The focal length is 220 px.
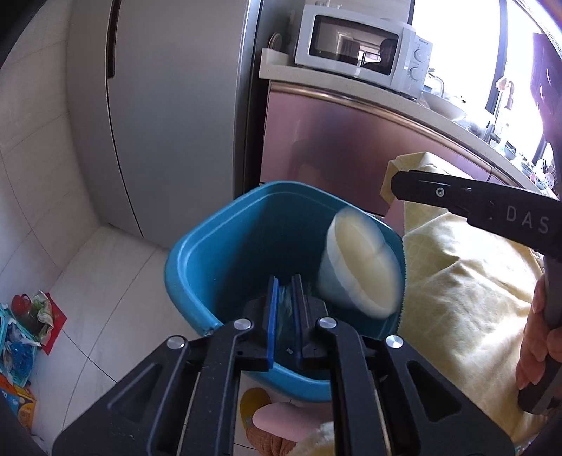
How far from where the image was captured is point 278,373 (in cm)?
10.2

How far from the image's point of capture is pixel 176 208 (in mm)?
711

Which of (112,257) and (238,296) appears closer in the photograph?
(238,296)

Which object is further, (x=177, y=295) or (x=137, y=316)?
(x=137, y=316)

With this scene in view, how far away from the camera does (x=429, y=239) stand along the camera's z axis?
0.523ft

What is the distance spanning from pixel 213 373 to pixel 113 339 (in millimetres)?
935

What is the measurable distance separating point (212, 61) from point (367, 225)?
48.4 centimetres

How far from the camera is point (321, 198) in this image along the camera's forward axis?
0.830 ft

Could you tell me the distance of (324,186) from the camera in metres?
0.639

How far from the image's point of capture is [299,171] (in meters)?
0.624

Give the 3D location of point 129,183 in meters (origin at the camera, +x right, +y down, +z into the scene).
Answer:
(-0.607, -0.170, 0.687)

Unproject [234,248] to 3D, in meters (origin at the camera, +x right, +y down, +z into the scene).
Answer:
(-0.057, 0.025, 0.247)

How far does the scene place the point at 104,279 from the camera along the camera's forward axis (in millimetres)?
740

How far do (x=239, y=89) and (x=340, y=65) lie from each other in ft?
1.212

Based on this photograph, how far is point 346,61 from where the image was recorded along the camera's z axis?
1.741 feet

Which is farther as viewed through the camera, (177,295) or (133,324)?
(133,324)

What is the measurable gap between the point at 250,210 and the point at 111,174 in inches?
32.86

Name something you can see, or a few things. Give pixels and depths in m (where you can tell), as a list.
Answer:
- blurred green-and-clear wrapper (285,309)
- paper cup (358,260)
- steel fridge (169,105): 0.462 m
- slipper (278,417)
- white microwave (355,46)
- blue bin (197,260): 0.190 m
